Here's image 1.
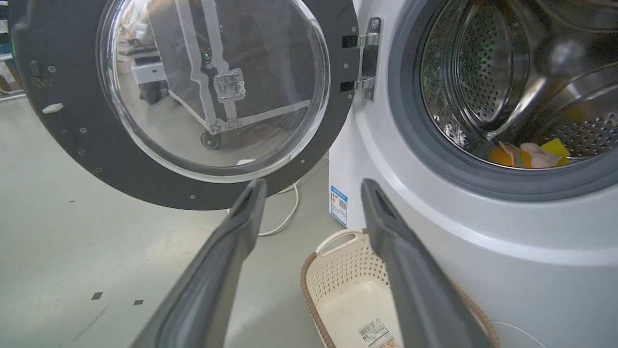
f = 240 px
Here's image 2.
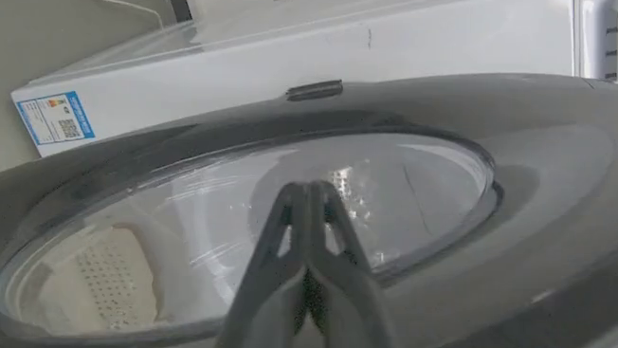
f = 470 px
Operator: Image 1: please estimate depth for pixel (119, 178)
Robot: Roughly 0.333m from the viewpoint.
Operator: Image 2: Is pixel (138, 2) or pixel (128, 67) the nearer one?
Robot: Pixel (128, 67).
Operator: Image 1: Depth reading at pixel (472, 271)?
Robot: 0.390m from the camera.
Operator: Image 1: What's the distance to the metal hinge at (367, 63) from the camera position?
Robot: It's roughly 0.432m from the lens.
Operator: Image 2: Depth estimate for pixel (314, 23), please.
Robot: 0.630m or so.
